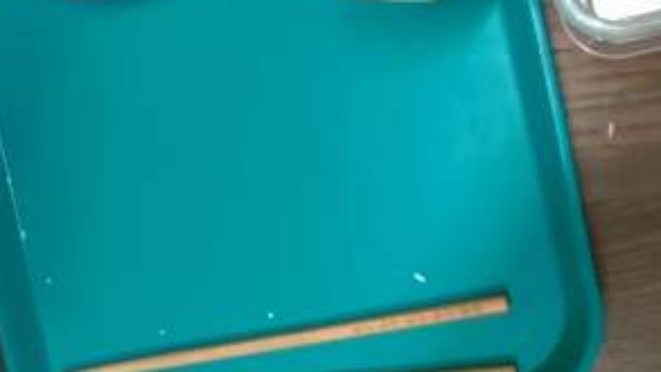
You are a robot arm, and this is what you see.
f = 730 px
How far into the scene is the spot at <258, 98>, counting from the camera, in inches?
around 13.7 in

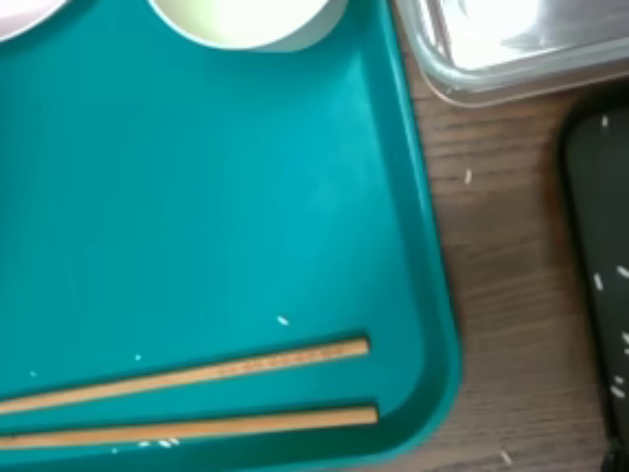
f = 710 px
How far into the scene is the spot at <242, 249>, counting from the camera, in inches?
around 13.1 in

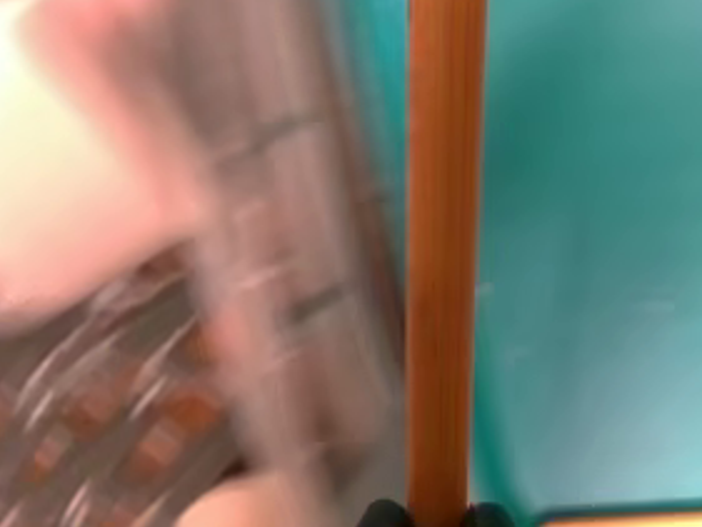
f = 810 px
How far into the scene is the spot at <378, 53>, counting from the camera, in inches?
around 10.4 in

